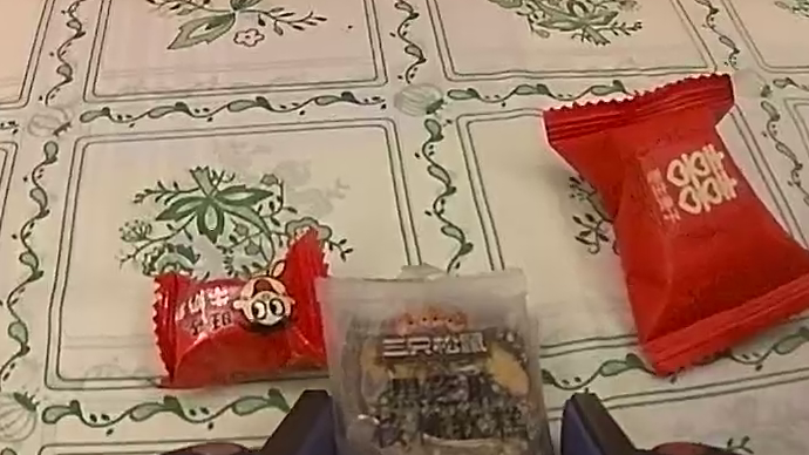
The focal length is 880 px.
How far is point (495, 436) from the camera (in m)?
0.14
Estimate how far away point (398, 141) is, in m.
0.22
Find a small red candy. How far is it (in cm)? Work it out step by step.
Location: (709, 264)
Edge pixels: (637, 96), (747, 337)
Size in the image = √((747 - 637)² + (337 - 96)²) = 265 px
Physical size ≈ 6.1 cm
Depth = focal length × physical size / size in the image = 880 × 6.1 / 265 = 20.3 cm
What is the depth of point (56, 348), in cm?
17.2
